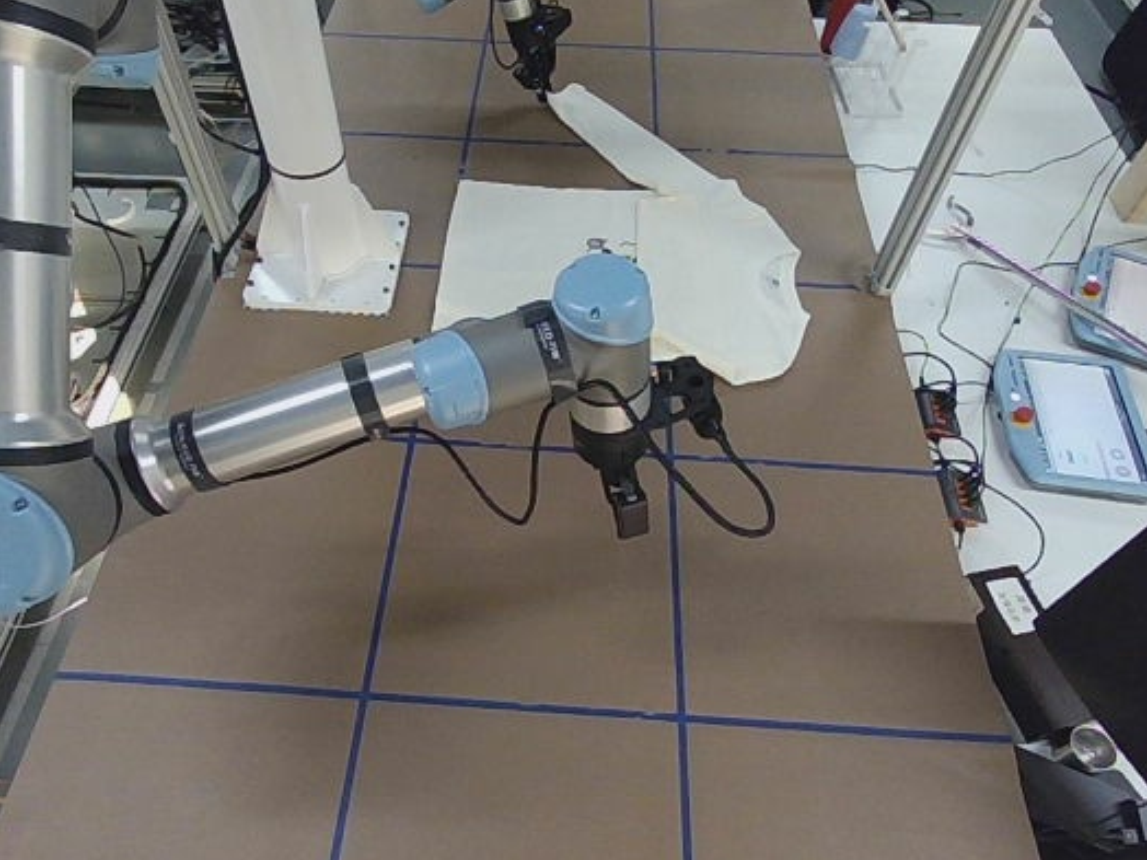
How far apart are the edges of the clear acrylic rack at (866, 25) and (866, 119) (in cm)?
21.2
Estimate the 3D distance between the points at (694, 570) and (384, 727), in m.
0.47
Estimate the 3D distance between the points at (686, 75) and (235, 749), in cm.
169.4
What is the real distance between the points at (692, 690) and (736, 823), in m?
0.16
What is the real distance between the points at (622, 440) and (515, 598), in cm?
42.3
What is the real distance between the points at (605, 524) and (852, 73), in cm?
154.8
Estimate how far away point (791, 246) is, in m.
1.51
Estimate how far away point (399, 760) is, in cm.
97.7
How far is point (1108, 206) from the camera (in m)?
1.73
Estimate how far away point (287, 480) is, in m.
1.21
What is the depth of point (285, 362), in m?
1.35
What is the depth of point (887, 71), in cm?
189.8
